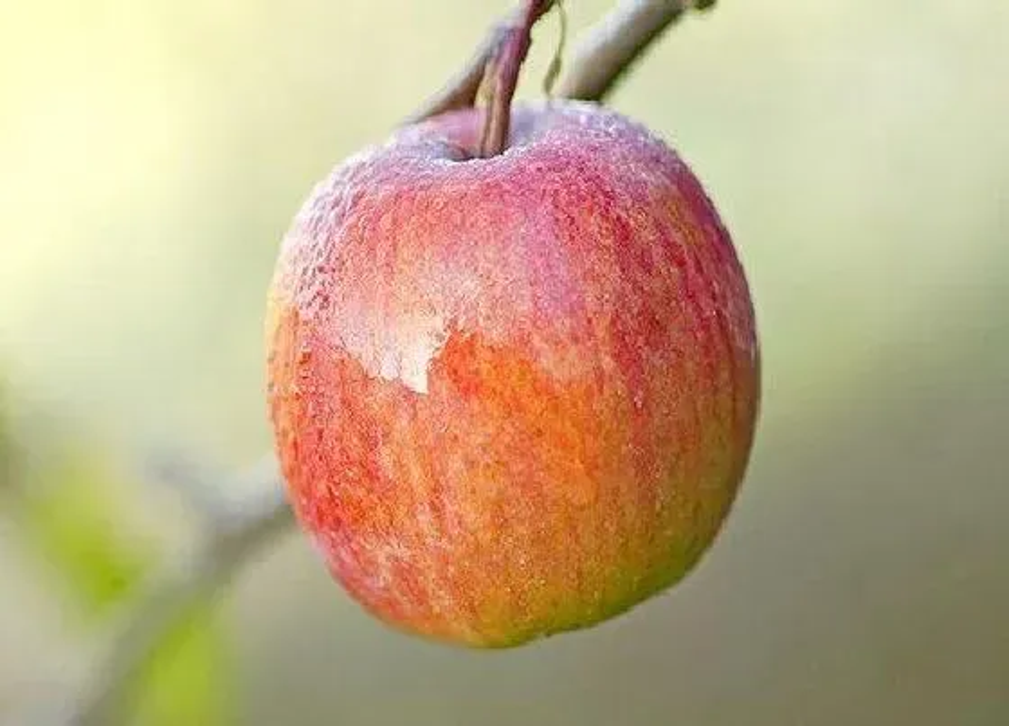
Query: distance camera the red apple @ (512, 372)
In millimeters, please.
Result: 334
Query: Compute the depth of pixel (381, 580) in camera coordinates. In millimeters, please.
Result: 357
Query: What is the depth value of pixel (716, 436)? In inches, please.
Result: 13.7
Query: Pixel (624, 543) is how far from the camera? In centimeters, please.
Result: 34.3
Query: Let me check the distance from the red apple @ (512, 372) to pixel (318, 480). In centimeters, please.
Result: 3.8
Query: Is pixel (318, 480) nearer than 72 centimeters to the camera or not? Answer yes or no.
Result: yes
